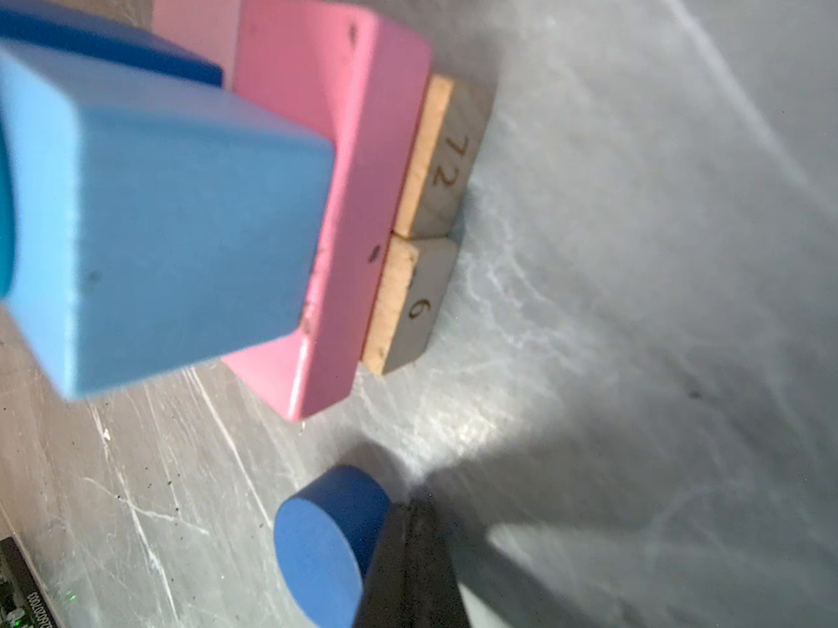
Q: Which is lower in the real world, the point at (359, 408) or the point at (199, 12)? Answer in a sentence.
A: The point at (359, 408) is lower.
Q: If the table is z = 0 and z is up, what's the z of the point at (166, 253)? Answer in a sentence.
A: Its height is 52 millimetres.
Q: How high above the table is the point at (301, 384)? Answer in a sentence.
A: Its height is 29 millimetres.
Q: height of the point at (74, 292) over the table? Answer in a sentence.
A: Its height is 60 millimetres.
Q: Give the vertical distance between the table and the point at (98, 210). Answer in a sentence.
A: It's 58 millimetres up.
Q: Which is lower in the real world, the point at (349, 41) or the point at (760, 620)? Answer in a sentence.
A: It's the point at (760, 620).
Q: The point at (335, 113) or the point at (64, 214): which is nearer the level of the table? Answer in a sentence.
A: The point at (335, 113) is lower.
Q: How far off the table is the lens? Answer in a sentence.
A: It's 74 millimetres up.
